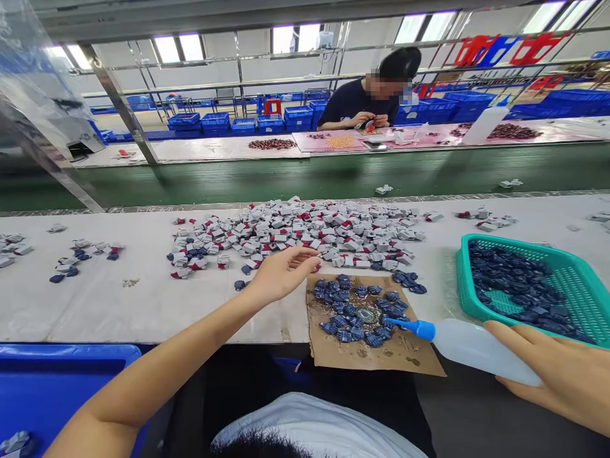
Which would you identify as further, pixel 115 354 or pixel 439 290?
pixel 439 290

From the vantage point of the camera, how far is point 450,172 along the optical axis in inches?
37.09

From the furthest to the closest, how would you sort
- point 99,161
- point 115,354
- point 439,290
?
point 99,161
point 439,290
point 115,354

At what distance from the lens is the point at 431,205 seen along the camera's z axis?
2.040ft

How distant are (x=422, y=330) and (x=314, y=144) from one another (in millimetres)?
1004

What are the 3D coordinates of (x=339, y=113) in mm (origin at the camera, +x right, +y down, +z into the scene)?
(179, -910, 1295)

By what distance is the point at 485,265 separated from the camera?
466 millimetres

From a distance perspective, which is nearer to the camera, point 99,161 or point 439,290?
point 439,290

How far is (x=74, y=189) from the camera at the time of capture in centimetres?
38.8

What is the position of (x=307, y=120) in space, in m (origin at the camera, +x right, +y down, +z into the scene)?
(-0.009, -2.331, 3.407)

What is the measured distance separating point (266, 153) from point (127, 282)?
84.8 cm

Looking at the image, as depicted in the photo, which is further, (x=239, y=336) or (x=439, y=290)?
(x=439, y=290)

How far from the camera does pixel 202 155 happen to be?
860mm

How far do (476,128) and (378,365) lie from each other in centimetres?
119.5

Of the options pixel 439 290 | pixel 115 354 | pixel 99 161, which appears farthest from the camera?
pixel 99 161

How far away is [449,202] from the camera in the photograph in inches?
25.66

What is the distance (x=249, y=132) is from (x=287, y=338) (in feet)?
12.998

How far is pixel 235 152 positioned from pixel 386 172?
656 mm

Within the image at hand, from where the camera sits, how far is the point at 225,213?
495mm

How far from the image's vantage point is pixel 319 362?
28.1 cm

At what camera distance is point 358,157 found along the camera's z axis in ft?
3.076

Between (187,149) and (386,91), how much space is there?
97.9 centimetres

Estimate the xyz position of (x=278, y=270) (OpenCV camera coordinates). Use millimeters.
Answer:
(-34, 68, 248)
